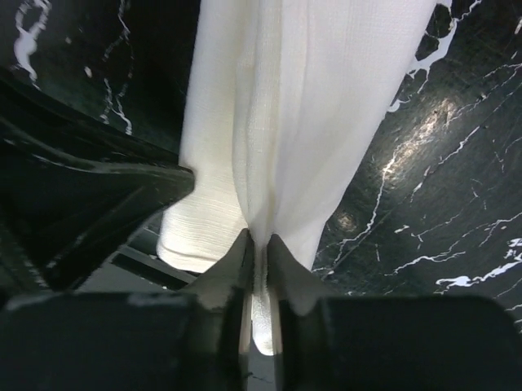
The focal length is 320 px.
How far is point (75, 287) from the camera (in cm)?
12.6
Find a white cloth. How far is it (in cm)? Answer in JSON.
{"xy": [296, 79], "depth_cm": 12.6}
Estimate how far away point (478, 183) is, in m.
0.17
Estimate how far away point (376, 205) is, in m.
0.18
